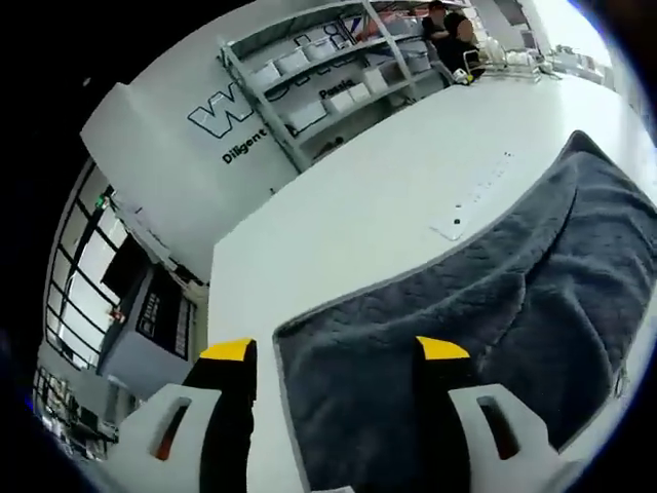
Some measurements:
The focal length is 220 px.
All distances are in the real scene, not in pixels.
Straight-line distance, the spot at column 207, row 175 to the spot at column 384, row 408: 242 centimetres.
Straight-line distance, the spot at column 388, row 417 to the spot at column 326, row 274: 23 centimetres.
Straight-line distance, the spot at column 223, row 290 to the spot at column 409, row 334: 45 centimetres.
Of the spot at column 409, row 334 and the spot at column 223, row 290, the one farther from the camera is the spot at column 223, row 290.
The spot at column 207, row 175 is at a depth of 195 centimetres.
